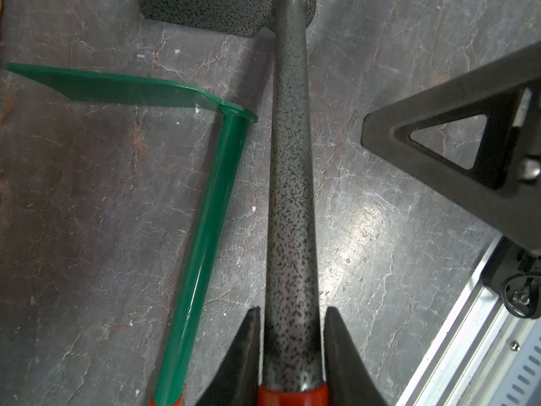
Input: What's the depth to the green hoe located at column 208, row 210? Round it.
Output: 19 cm
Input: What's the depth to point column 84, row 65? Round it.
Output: 20 cm
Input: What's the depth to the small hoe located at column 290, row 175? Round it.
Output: 10 cm
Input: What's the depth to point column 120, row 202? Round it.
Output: 21 cm
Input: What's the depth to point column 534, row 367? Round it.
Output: 22 cm
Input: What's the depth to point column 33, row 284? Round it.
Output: 21 cm
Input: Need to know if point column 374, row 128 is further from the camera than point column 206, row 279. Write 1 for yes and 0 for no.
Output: 0
